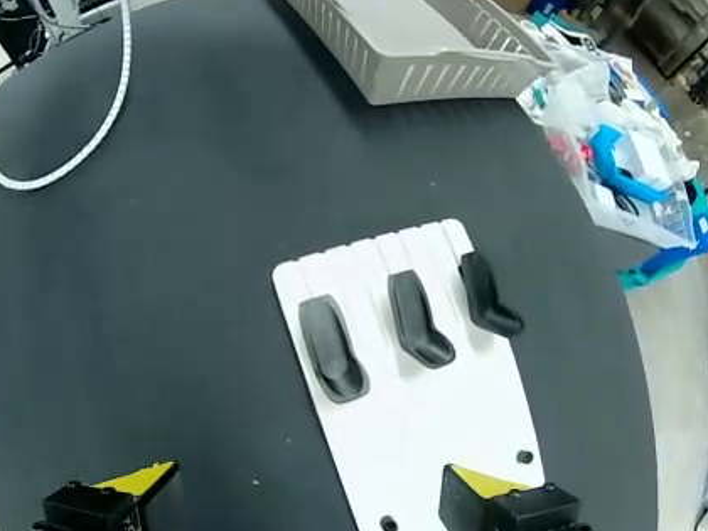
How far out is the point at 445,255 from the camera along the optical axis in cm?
27.8

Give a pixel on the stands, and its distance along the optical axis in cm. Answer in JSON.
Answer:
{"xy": [420, 317], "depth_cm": 22.7}

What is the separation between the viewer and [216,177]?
0.279 metres

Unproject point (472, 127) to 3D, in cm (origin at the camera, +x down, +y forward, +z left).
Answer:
(-15.4, 35.2, -12.9)

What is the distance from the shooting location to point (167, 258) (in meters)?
0.248

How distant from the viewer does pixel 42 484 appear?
16.4 cm

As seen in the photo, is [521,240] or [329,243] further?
[521,240]

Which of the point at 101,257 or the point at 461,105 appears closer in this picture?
the point at 101,257

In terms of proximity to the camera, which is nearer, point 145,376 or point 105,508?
point 105,508

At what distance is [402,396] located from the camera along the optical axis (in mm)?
234

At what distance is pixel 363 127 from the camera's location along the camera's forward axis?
32.2cm

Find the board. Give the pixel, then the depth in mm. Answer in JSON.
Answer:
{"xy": [430, 472], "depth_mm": 218}

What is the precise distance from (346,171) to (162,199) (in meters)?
0.156

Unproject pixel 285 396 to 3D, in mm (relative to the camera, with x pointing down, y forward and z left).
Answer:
(89, 228, 46)

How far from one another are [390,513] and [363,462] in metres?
0.044

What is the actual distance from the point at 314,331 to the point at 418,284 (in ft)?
0.252

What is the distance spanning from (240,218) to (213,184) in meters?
0.042

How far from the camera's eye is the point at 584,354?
0.283 m

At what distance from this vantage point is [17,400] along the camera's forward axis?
183mm
